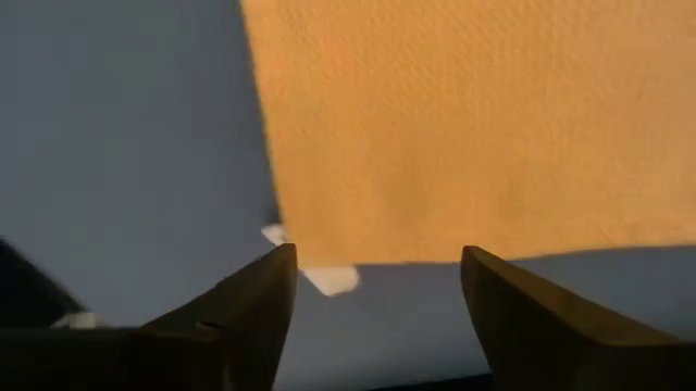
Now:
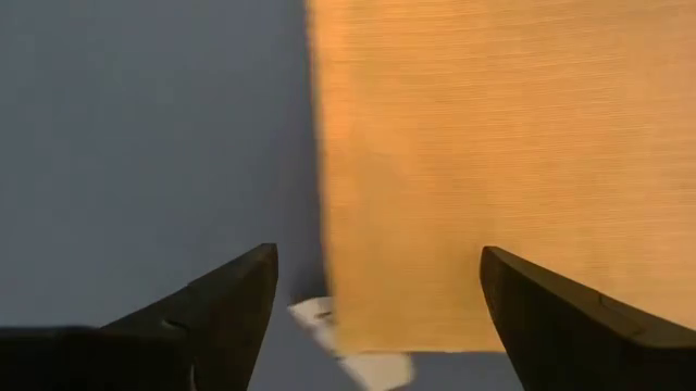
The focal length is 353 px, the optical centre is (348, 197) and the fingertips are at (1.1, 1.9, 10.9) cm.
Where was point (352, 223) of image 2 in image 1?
[296, 162]
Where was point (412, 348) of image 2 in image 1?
[360, 261]
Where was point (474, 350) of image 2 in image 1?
[413, 260]
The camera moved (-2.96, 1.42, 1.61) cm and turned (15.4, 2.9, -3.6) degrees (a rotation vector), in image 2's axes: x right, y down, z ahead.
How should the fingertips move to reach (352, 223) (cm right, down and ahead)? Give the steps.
Same point in image 1: (296, 162)
Lens distortion: small
Without the rotation = (296, 162) rotated by (-15.4, -2.9, 3.6) degrees = (276, 254)
Disparity in x = 276 - 352 = -76 px
Pixels from centre = 276 - 348 = -72 px
Depth = (focal length * move right - pixels from centre * move ahead) / disparity = (353 * (-2.96) - (-72) * 1.61) / (-76) = (-1044.88 - (-115.92)) / (-76) = -928.96 / (-76) = 12.2 cm
Right of the camera = (x - centre x) * depth / focal length = (352 - 348) * 12.2 / 353 = 0.1 cm
Down from the camera = (y - centre y) * depth / focal length = (223 - 197) * 12.2 / 353 = 0.9 cm
Offset = (right, down, depth) - fingertips = (0.1, 0.9, 12.2) - (1.1, 1.9, 10.9) = (-1.0, -1.0, 1.3) cm
Between the fingers? no
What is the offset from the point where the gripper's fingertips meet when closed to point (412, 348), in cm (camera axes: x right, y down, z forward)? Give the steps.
Same point in image 1: (360, 261)
Lens distortion: small
Without the rotation = (360, 261) rotated by (-15.4, -2.9, 3.6) degrees = (335, 367)
Disparity in x = 335 - 412 = -77 px
Pixels from centre = 335 - 348 = -13 px
Depth = (focal length * move right - pixels from centre * move ahead) / disparity = (353 * (-2.96) - (-13) * 1.61) / (-77) = (-1044.88 - (-20.93)) / (-77) = -1023.95 / (-77) = 13.3 cm
Right of the camera = (x - centre x) * depth / focal length = (412 - 348) * 13.3 / 353 = 2.4 cm
Down from the camera = (y - centre y) * depth / focal length = (348 - 197) * 13.3 / 353 = 5.7 cm
Offset = (right, down, depth) - fingertips = (2.4, 5.7, 13.3) - (1.1, 1.9, 10.9) = (1.3, 3.8, 2.4) cm
Between the fingers? no
